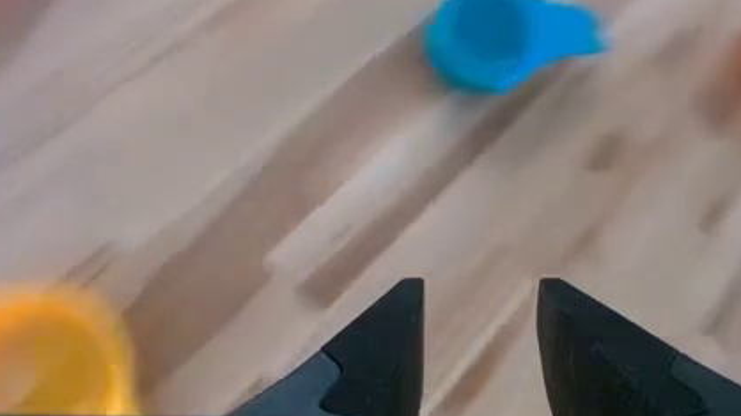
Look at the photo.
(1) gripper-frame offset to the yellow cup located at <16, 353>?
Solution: 0.194 metres to the left / 0.090 metres down / 0.115 metres forward
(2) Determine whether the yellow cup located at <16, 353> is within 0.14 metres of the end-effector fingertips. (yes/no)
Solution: no
